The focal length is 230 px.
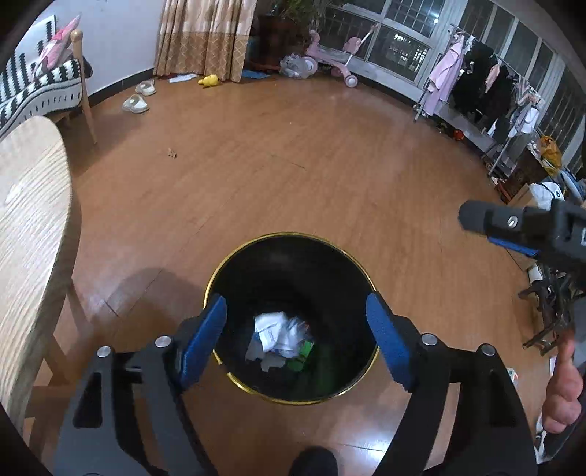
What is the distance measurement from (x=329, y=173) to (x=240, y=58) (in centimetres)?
122.4

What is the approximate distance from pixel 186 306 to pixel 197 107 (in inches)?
43.61

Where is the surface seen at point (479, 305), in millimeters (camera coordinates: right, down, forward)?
(793, 293, 682)

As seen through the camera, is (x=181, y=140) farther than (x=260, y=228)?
Yes

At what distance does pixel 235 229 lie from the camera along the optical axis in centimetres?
63.0

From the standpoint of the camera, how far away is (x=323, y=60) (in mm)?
1869

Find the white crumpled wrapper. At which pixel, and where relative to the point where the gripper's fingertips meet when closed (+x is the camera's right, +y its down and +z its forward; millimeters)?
(275, 331), offset (-37, 160, 306)

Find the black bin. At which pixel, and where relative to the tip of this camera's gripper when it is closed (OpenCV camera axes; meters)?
(234, 253), offset (-0.080, -0.013, 0.169)

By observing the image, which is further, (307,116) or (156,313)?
(307,116)

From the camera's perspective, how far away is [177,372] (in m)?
0.058

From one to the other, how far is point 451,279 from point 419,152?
1049 mm

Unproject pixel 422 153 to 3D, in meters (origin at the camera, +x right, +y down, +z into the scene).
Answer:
(0.927, -0.601, 1.355)

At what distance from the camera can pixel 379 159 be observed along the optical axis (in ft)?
3.555

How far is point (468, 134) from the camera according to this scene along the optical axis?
205.9 centimetres

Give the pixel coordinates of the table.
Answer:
[29,234]

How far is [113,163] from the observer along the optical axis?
67.2cm

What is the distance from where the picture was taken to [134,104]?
936 millimetres

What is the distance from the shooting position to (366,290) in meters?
0.328

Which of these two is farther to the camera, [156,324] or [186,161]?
[186,161]

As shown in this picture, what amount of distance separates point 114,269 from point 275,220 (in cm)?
50.1
